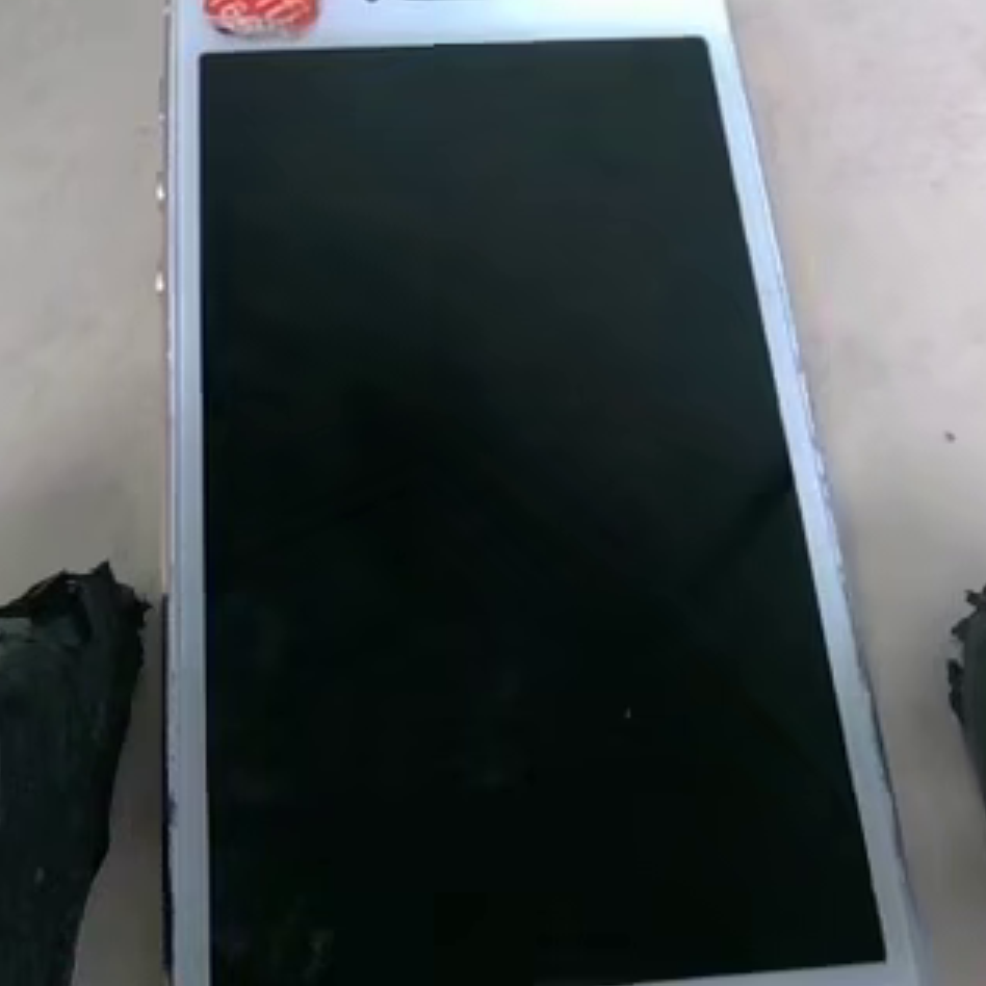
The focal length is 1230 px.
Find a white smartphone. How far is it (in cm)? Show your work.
Location: (513, 572)
Opposite edges: (165, 608), (836, 539)
Size in the image = √((836 - 165)² + (608 - 539)²) = 675 px
Physical size ≈ 5.6 cm
Depth = focal length · physical size / size in the image = 1230 · 5.6 / 675 = 10.2 cm
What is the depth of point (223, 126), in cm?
11.7
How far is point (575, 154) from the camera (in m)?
0.118
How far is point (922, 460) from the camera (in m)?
0.113
